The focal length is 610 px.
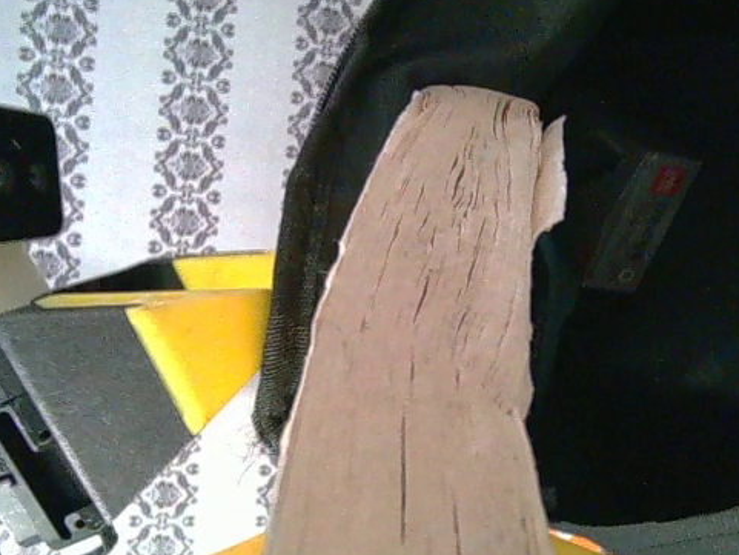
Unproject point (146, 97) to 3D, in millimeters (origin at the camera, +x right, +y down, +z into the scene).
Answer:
(-234, -188, 661)

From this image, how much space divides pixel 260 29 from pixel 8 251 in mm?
532

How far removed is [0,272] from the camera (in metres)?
0.210

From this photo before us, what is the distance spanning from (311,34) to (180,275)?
0.515 m

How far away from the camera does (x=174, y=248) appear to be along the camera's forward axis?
0.666m

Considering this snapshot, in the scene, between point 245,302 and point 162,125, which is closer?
point 245,302

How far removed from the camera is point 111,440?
0.490 ft

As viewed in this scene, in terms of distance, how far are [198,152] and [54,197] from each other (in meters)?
0.464

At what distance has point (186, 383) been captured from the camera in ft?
0.486

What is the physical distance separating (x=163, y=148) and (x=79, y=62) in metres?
0.116

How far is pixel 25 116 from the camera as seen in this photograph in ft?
0.689

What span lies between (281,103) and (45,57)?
23.8 cm

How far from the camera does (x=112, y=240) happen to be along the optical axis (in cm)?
65.5

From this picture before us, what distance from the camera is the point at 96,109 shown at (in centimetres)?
65.2

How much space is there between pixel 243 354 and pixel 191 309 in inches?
0.71

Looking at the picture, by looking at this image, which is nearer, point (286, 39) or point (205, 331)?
point (205, 331)

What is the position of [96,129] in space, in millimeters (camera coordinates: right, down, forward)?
(-283, -152, 652)

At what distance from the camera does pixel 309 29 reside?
2.264 ft

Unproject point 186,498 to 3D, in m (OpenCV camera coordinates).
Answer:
(-0.202, 0.245, 0.663)

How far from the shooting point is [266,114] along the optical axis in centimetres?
68.3

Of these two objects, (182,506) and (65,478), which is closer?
(65,478)
